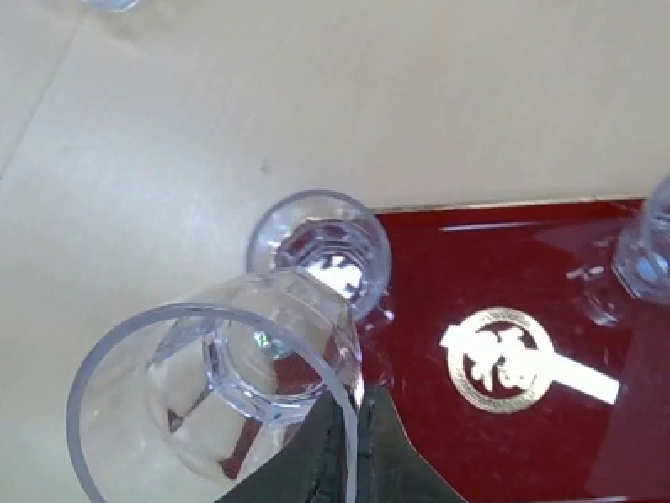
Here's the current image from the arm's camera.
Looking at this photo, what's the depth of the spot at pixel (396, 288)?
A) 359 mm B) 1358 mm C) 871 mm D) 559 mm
A
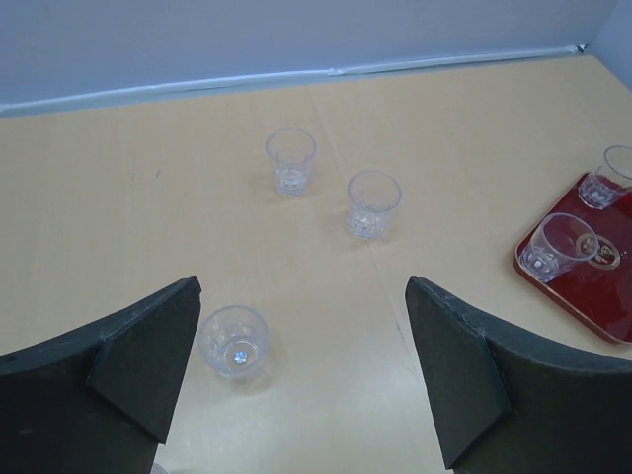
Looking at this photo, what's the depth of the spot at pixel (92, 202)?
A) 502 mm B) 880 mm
A
